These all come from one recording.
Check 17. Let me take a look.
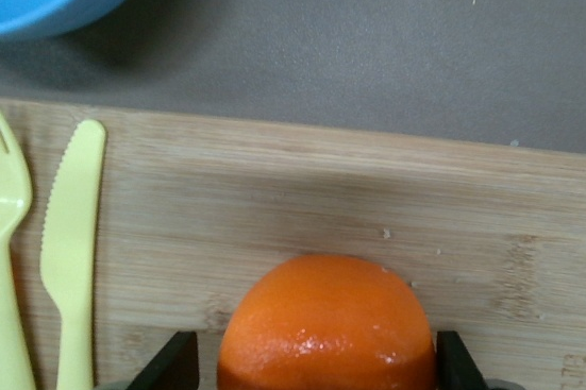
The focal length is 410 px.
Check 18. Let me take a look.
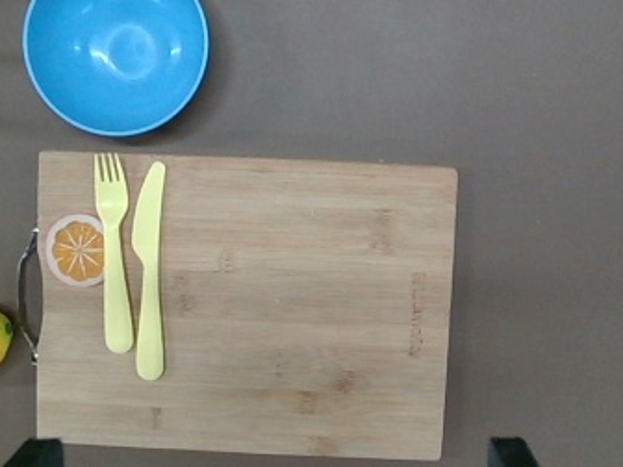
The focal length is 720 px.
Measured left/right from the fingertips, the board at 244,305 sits 53 millimetres to the left.
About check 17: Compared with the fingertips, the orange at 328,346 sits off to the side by 6 millimetres to the right.
